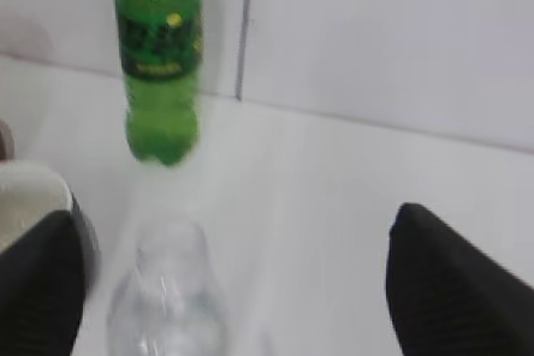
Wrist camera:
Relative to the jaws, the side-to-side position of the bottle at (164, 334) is 2.8 centimeters left.
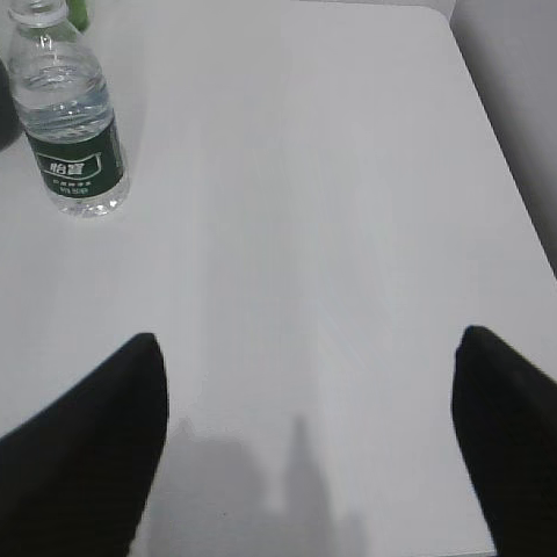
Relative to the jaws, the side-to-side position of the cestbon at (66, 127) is 14.8 centimeters left.
